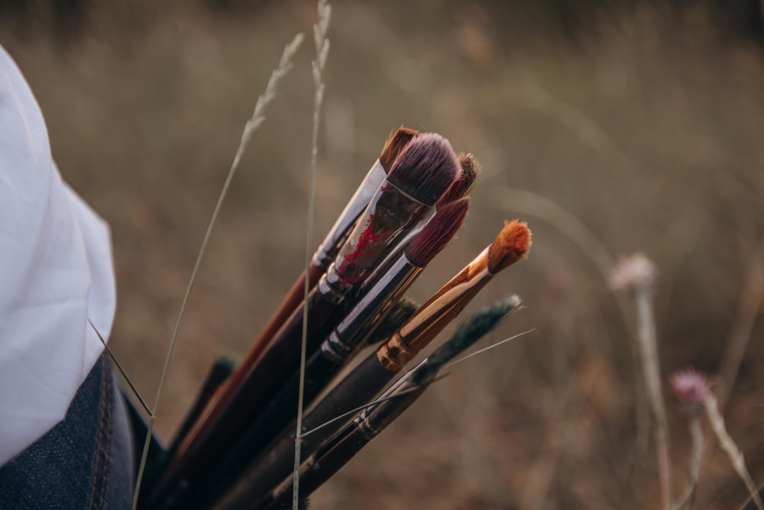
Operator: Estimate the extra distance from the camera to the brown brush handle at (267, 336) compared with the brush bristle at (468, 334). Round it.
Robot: 8 centimetres
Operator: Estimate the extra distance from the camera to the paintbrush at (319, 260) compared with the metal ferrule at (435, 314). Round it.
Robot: 5 centimetres
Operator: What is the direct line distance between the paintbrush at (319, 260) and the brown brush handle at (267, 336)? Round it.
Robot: 4 centimetres
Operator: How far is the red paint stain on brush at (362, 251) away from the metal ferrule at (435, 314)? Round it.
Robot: 4 centimetres
